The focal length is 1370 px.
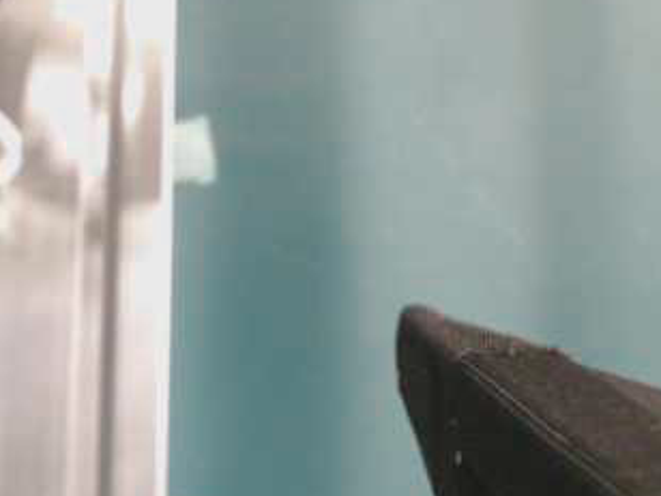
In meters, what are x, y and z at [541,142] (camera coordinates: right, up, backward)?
(0.051, 0.025, -0.335)

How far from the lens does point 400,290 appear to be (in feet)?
1.033

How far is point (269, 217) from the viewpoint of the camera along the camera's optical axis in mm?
318

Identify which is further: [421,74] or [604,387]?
[421,74]

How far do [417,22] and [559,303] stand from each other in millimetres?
80

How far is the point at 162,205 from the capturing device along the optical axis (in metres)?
0.293

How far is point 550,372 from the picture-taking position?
0.120 m

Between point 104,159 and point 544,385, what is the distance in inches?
7.75

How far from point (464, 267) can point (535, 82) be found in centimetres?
5.4

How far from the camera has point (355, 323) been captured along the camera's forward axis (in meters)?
0.310

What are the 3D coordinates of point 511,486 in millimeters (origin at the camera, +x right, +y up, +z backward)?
(15, -20, -114)

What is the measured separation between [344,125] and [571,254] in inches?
2.42

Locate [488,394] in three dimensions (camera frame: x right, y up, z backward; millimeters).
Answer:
(13, -13, -119)

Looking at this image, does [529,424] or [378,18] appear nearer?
[529,424]

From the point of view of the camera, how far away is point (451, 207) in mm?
325

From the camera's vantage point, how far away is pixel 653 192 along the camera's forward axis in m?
0.333

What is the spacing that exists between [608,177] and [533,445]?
0.234 metres

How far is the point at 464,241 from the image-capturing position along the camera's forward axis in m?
0.322

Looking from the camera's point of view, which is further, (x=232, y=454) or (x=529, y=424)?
(x=232, y=454)

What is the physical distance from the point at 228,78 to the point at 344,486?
103 millimetres

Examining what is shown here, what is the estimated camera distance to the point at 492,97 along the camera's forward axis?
1.109ft
